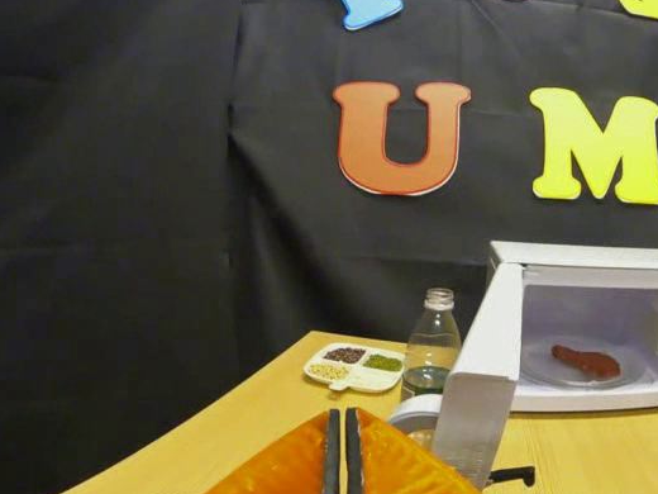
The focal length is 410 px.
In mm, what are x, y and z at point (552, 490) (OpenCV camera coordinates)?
(212, 276, 283)

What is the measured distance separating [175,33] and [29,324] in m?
0.705

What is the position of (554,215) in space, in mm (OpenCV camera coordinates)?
(484, -73, 770)

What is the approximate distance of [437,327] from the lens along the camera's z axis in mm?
379

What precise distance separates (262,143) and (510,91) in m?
0.576

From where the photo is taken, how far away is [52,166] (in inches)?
22.12

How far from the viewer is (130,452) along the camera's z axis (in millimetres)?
673

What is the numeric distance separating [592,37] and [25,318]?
137.0 centimetres

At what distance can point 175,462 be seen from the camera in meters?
0.335

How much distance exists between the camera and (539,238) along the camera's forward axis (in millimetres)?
781

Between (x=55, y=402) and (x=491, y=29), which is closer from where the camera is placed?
(x=55, y=402)

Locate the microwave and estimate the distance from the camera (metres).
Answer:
(625, 329), 0.540 metres

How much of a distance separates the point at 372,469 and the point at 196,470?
12.84 inches

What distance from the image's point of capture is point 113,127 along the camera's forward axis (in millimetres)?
641

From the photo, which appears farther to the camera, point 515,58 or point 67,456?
point 515,58

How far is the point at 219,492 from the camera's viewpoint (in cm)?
8.4

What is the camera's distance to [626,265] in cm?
36.5

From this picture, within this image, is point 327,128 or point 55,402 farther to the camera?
point 327,128
